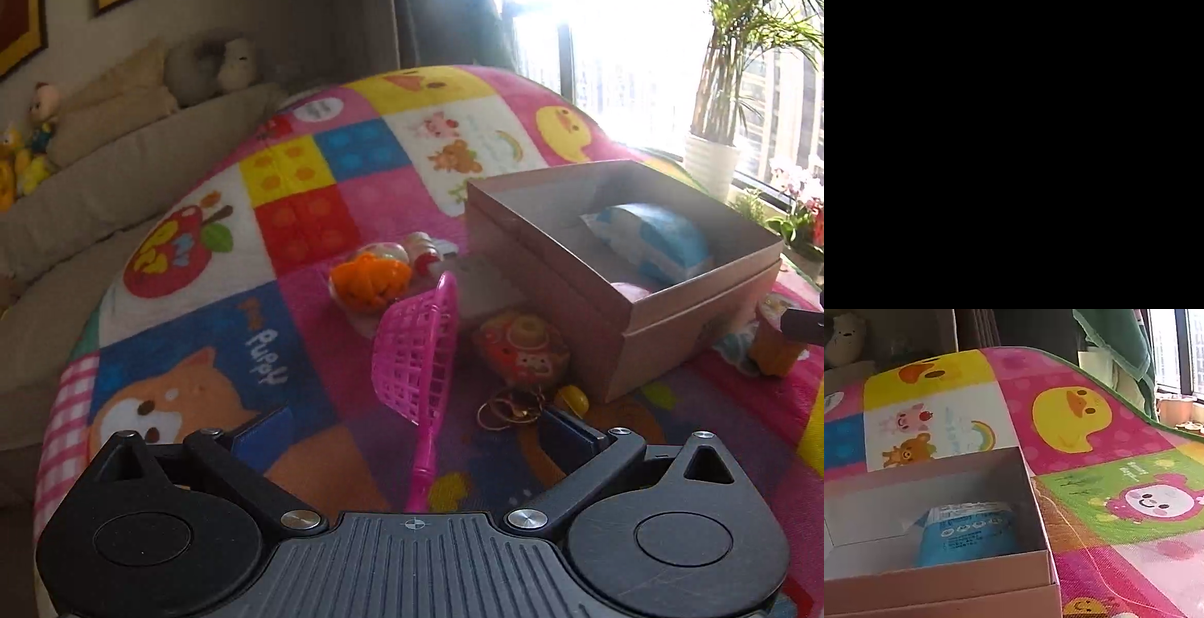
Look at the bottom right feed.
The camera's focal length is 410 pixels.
distance from camera to point (841, 505) (inches)? A rough figure will do. Reply in plain English.
Point (841, 505) sits 14 inches from the camera.
Depth of the blue-and-white plastic pouch seen at (965, 532) from the viewer (inches)? A rough figure will do. Reply in plain English.
Measured from the camera, the blue-and-white plastic pouch seen at (965, 532) is 10 inches away.
i need the depth for the desk seen at (1164, 567)
[inches] A rough figure will do. Reply in plain English.
The image puts the desk seen at (1164, 567) at a depth of 11 inches.
